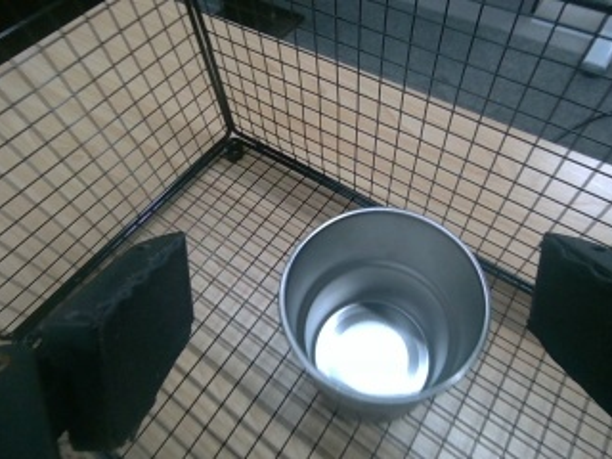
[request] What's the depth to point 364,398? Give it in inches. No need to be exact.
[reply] Roughly 5in from the viewpoint.
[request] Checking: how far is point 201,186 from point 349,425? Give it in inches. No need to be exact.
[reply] About 7in apart.
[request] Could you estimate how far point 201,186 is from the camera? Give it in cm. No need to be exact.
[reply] About 31cm.
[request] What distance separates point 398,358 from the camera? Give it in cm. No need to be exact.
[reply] Its depth is about 22cm.
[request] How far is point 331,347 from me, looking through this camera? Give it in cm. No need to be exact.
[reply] Somewhere near 23cm.
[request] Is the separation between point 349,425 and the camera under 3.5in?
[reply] No
